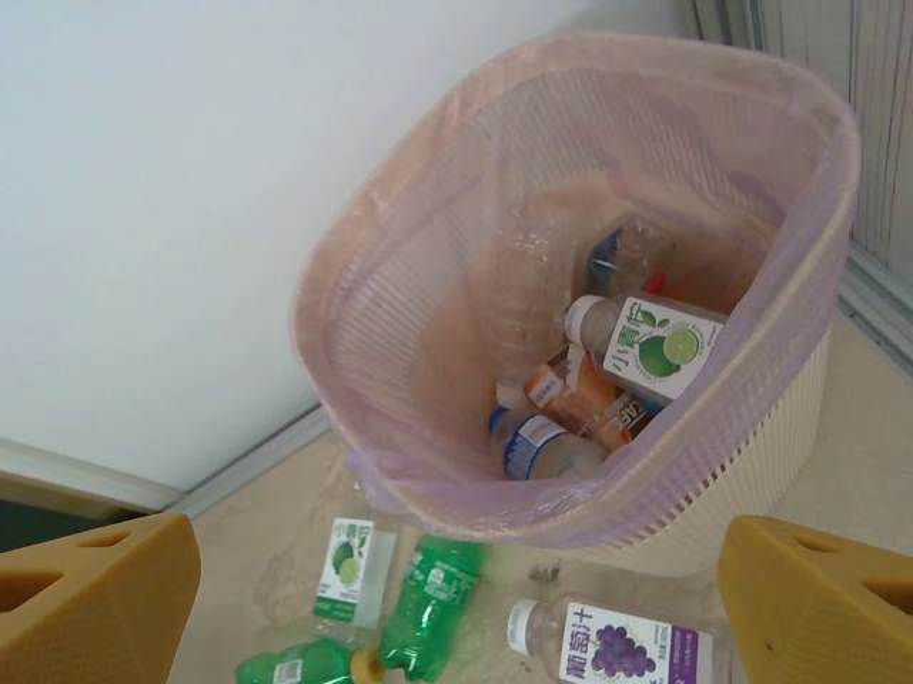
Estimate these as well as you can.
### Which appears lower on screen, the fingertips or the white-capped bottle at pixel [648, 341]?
The fingertips are lower in the photo.

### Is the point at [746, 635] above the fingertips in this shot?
No.

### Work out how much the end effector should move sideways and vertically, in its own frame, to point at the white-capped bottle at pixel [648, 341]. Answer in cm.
Move 12.2 centimetres right and 9.2 centimetres down.

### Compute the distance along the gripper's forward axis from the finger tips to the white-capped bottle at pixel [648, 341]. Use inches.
10.0 inches ahead.

